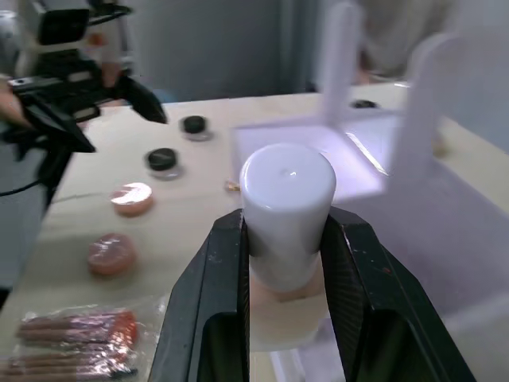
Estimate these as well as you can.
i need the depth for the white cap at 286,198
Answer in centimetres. 7.7 cm.
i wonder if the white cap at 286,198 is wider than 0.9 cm Yes.
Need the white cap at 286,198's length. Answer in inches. 1.9 in.
